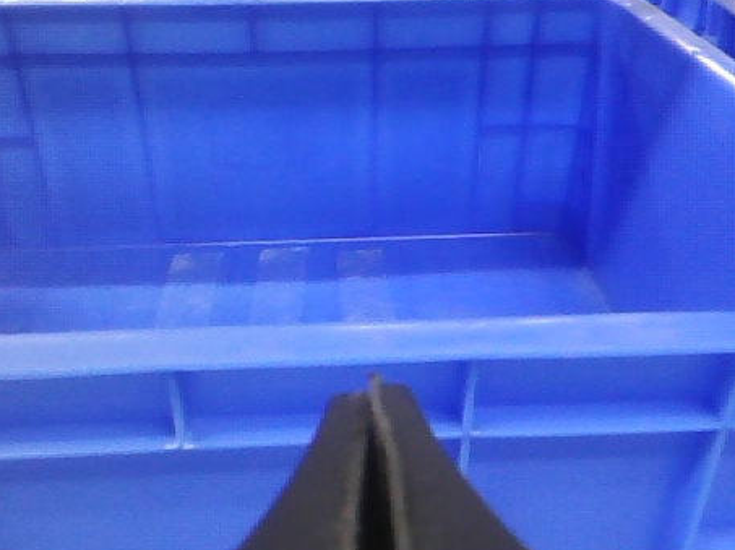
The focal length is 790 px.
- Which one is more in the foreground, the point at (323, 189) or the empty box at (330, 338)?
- The empty box at (330, 338).
